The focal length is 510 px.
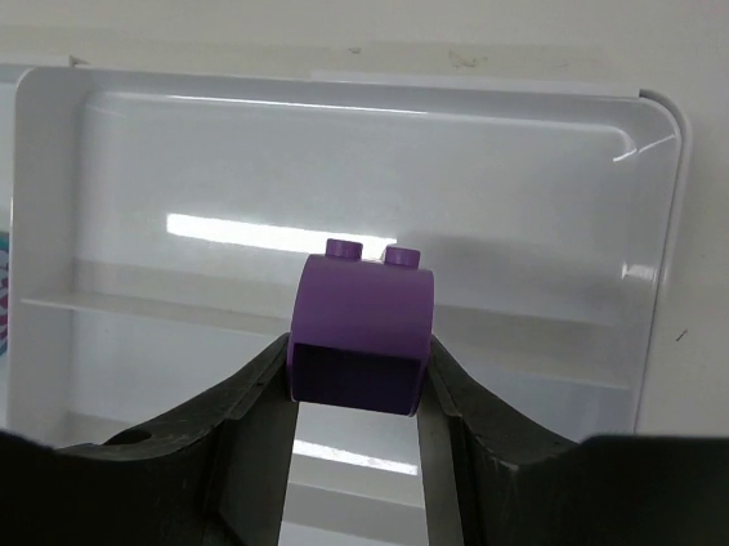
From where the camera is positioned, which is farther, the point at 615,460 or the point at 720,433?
the point at 720,433

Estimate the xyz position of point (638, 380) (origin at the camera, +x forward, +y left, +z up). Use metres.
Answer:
(0.181, -0.100, -0.039)

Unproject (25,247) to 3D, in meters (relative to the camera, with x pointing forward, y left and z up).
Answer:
(0.228, 0.152, 0.011)

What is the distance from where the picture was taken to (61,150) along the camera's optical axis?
0.24m

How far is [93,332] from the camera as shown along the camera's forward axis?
25.8cm

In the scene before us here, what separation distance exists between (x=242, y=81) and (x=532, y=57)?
0.398 feet

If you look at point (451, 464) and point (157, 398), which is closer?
point (451, 464)

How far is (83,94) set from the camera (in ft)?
0.80

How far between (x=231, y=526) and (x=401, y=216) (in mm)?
164

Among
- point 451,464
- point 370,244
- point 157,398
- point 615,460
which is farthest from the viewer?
point 157,398

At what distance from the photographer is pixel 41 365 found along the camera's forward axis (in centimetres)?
24.4

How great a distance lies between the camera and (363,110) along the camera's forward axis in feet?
0.73

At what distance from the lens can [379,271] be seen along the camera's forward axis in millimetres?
125

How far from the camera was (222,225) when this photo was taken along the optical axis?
240mm

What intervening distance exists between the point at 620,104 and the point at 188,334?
0.21 meters

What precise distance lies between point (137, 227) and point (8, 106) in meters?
0.09

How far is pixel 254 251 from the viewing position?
0.781 feet

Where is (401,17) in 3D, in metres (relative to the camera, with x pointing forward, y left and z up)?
(0.221, -0.016, 0.112)

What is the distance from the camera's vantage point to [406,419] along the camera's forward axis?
0.23 m

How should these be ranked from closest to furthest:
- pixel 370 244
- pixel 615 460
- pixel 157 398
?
1. pixel 615 460
2. pixel 370 244
3. pixel 157 398

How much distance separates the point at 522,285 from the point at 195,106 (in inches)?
6.71

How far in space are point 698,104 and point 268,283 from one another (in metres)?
0.20

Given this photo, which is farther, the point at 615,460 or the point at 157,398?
the point at 157,398
